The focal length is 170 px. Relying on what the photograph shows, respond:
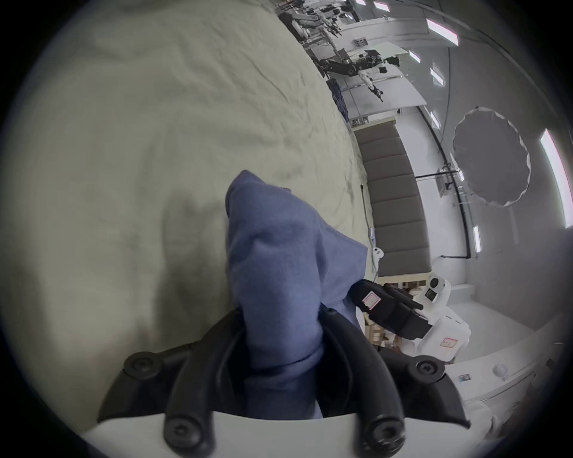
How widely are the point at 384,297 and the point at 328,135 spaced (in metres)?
0.373

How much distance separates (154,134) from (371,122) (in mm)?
1488

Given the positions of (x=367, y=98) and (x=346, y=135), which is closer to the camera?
(x=346, y=135)

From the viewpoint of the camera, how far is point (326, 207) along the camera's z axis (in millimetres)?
260

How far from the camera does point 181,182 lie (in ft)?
0.249

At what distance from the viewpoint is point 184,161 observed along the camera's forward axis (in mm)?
78

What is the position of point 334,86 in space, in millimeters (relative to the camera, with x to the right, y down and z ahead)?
(282, -857, 745)

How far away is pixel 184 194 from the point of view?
0.077m

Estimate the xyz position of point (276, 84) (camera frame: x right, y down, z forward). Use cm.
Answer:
(-1.4, -20.7, 18.4)

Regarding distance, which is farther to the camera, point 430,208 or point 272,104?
point 430,208

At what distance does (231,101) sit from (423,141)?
26.609ft

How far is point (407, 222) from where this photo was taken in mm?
864

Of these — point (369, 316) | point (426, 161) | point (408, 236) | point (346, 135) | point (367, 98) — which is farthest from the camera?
point (426, 161)

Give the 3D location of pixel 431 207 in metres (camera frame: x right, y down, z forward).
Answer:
(3.765, -0.575, 3.318)

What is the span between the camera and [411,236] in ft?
2.762

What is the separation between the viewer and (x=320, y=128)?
31.7cm

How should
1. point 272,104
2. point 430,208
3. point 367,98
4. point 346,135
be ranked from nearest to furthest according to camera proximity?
point 272,104 → point 346,135 → point 367,98 → point 430,208

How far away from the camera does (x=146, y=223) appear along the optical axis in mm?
59

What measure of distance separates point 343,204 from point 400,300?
245 millimetres

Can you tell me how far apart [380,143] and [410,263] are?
84.8 cm

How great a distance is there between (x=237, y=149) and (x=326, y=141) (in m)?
0.292

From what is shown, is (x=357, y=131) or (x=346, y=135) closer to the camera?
(x=346, y=135)

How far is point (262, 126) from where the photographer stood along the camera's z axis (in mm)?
144
